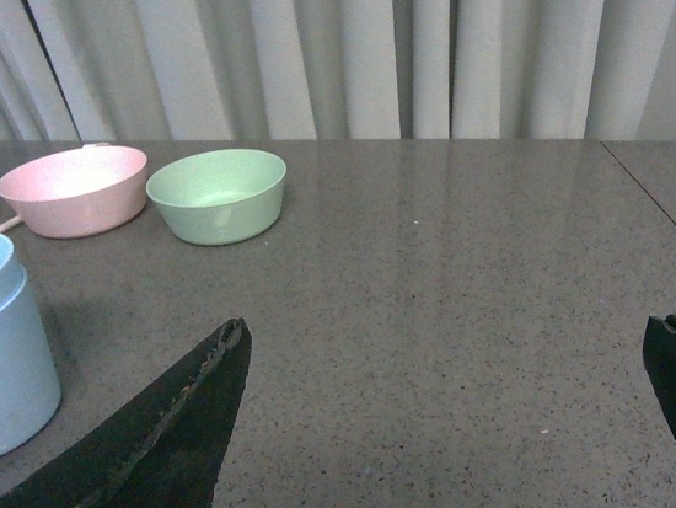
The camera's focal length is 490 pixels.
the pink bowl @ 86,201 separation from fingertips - 40.7 centimetres
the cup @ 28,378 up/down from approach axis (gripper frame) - 12.2 centimetres down
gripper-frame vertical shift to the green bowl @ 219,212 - 12.0 centimetres down
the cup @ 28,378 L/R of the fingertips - left
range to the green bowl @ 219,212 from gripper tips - 32.3 centimetres
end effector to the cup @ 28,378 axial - 9.4 centimetres
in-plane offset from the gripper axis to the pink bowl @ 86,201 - 26.7 centimetres left / 12.1 centimetres down
